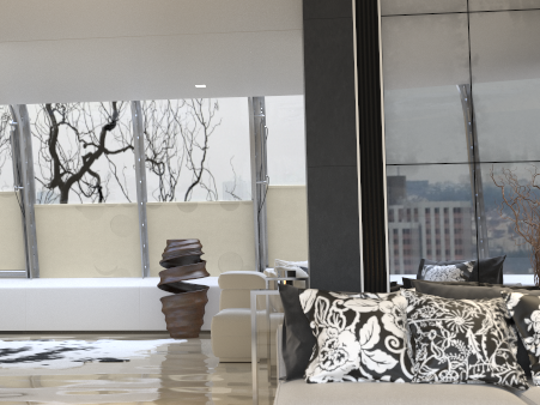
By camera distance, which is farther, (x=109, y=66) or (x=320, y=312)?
(x=109, y=66)

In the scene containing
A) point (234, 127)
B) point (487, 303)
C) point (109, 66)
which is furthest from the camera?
point (234, 127)

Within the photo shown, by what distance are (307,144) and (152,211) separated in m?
8.10

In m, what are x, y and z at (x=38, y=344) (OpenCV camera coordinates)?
(-2.72, 1.67, 12.37)

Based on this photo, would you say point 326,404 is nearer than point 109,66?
Yes

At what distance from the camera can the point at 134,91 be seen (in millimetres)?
11953

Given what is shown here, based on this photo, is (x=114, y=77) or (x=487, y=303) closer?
(x=487, y=303)

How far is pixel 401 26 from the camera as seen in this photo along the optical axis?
6.30 m

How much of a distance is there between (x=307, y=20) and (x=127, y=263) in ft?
28.0

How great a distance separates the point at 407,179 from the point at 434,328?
1.14m

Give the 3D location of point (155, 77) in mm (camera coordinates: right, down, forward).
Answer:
(-1196, -1306, 10983)

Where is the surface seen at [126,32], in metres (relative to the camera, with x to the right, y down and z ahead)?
(-1.18, -1.40, 8.64)

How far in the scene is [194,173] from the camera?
1410cm

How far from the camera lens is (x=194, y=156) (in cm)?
1405

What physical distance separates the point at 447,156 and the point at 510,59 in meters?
0.67

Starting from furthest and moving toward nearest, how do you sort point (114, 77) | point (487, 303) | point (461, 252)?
point (114, 77) → point (461, 252) → point (487, 303)

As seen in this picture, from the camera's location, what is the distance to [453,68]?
6283 mm

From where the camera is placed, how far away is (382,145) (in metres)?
6.28

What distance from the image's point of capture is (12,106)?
43.9 ft

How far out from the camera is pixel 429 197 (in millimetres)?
6254

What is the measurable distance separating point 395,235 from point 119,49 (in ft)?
13.3

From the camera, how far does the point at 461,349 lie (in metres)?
5.34

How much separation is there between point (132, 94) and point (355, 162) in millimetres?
6300
